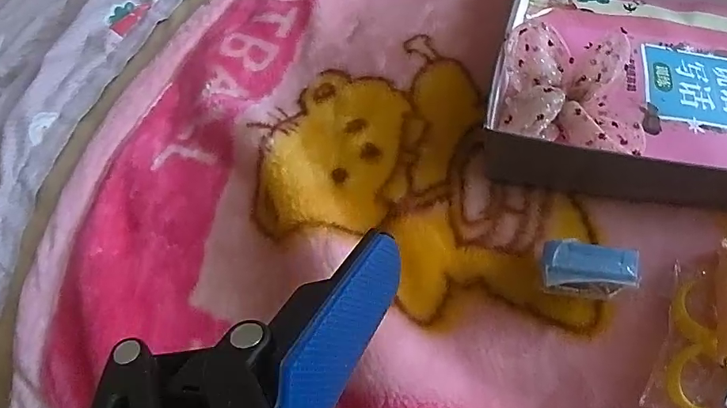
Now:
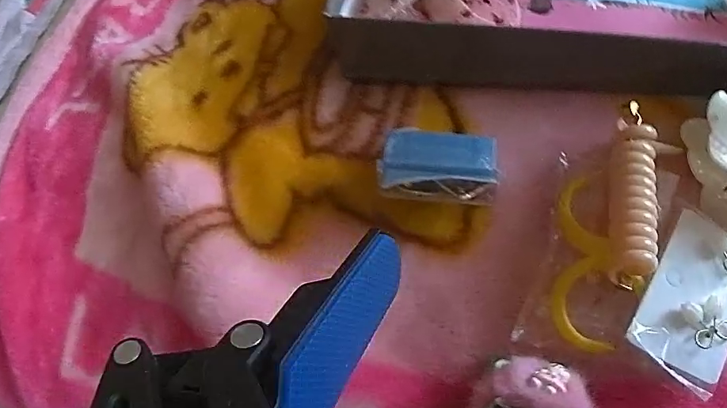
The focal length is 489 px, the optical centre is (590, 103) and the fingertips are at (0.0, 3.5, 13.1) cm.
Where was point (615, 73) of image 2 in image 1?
[718, 197]
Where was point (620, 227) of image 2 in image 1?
out of view
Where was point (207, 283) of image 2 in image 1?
[374, 355]
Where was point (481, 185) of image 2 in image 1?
[622, 287]
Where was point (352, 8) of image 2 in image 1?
[497, 116]
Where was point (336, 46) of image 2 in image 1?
[488, 153]
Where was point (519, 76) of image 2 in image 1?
[641, 193]
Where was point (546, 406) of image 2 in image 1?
out of view
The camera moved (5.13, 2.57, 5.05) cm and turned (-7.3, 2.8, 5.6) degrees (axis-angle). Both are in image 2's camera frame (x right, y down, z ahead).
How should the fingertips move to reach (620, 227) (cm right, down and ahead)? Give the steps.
In image 1: out of view, so can't triangulate
Depth by eye ≈ 16.7 cm
Right of the camera = (x - centre x) × depth / focal length = (620 - 590) × 16.7 / 489 = 1.0 cm
Down from the camera = (y - centre y) × depth / focal length = (227 - 103) × 16.7 / 489 = 4.2 cm
From the fingertips = (right, down, depth) - fingertips = (1.0, 4.2, 16.7) - (0.0, 3.5, 13.1) = (1.0, 0.7, 3.6) cm
Would the fingertips close on that exact spot? no
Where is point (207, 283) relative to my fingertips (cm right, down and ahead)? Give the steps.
In image 1: (374, 355)
Lens distortion: too large to triangulate
Depth by eye ≈ 13.0 cm
Right of the camera ≈ -14.1 cm
Down from the camera ≈ 6.7 cm
From the fingertips = (right, down, depth) - fingertips = (-14.1, 6.7, 13.0) - (0.0, 3.5, 13.1) = (-14.1, 3.2, -0.1) cm
Would the fingertips close on that exact spot? no
